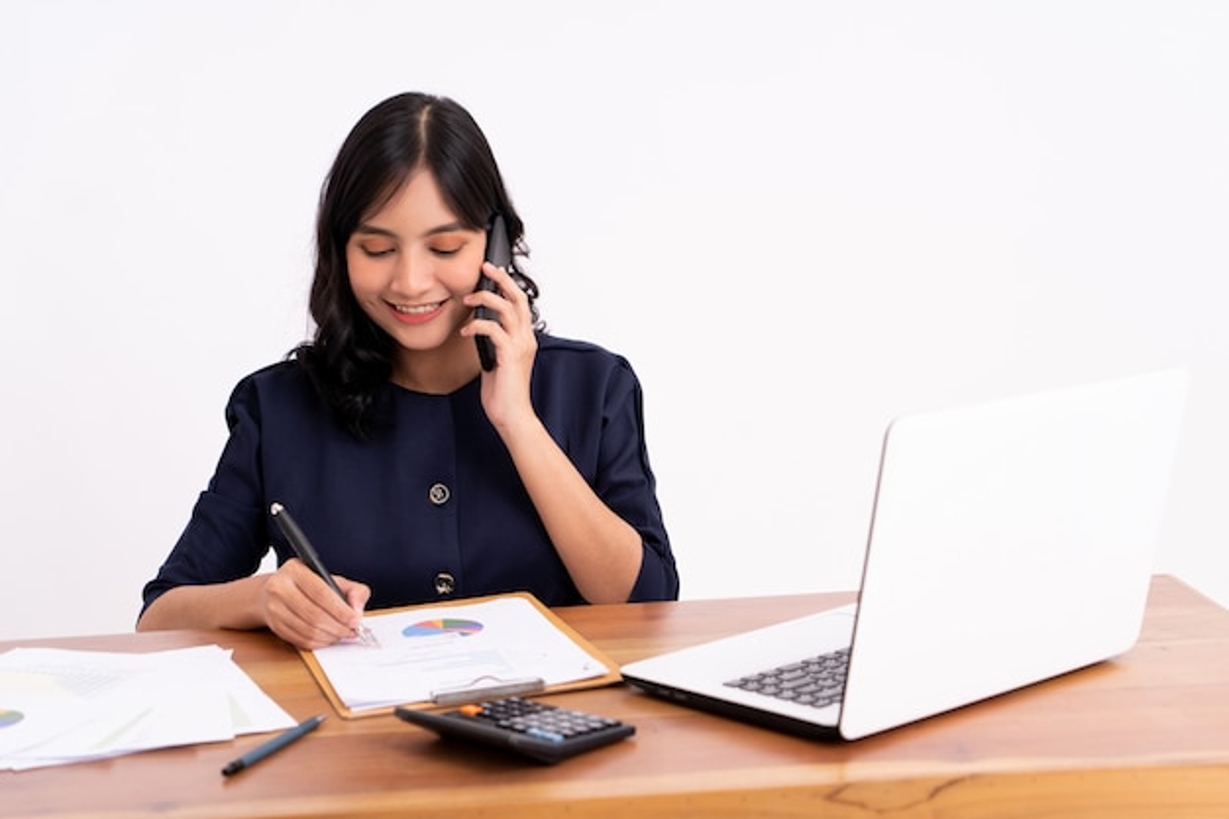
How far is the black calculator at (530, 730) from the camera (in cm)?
139.2
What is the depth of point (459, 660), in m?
1.583
